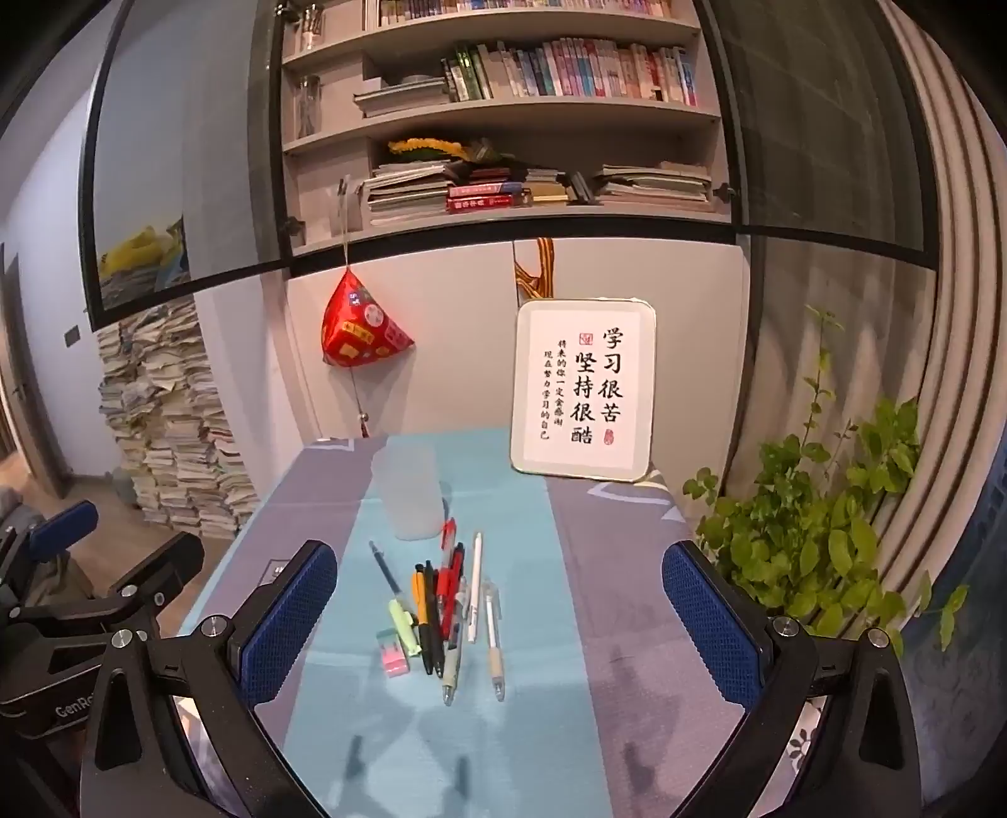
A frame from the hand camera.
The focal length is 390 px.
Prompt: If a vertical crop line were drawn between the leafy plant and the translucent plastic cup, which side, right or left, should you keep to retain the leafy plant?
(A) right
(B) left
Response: (A) right

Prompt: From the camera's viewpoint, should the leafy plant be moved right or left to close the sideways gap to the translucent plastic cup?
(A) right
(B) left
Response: (B) left

